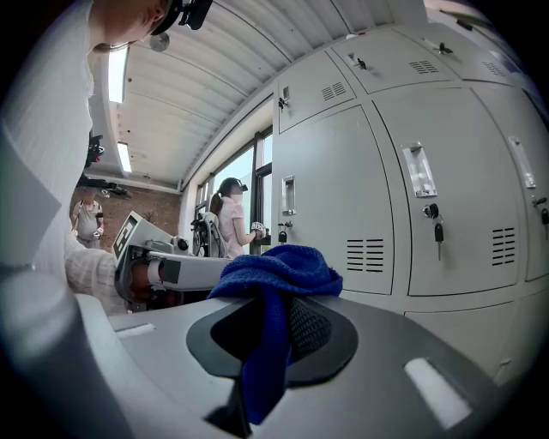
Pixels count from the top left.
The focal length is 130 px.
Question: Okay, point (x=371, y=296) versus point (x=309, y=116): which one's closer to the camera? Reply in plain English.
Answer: It looks like point (x=371, y=296) is nearer.

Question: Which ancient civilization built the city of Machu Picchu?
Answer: The Inca

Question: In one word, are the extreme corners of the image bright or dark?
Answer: Dark

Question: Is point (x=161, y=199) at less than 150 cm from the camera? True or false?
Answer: False

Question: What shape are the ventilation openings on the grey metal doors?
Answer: Thin horizontal slots

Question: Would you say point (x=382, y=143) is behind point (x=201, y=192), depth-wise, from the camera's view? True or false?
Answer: False

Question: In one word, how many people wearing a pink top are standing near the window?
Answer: One

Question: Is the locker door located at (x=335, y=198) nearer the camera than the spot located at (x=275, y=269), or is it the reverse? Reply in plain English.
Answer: The spot located at (x=275, y=269) is in front.

